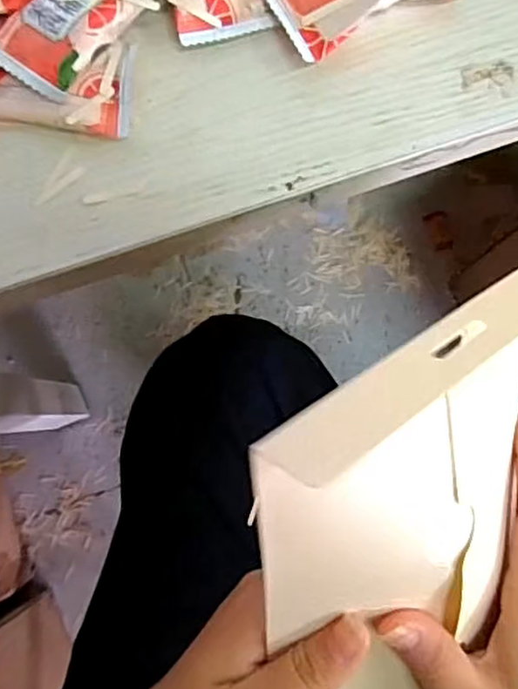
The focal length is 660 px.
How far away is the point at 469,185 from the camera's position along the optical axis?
1001 millimetres

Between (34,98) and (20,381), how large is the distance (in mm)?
503

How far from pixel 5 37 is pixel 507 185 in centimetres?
91.0

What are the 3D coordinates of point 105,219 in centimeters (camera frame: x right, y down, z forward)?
(-5.5, -4.6, 24.8)

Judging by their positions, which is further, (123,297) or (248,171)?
(123,297)

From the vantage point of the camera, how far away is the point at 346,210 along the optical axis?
99.8 centimetres

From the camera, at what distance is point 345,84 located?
254mm

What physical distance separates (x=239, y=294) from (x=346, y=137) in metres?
0.72

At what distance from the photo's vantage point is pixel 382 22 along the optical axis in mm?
257

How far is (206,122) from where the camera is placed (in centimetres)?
25.2

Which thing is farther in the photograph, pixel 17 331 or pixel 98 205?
pixel 17 331

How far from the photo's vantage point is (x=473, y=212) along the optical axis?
3.154 feet

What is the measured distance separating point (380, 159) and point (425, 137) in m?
0.02

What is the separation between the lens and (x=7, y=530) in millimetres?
855

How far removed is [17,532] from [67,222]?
0.76m

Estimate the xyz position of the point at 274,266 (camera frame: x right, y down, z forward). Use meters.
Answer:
(0.025, -0.116, 0.978)

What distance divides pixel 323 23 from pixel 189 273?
738mm

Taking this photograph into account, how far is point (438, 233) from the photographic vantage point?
0.95 meters

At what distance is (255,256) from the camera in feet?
3.21

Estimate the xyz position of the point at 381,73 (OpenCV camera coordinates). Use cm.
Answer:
(4.8, -10.6, 25.4)
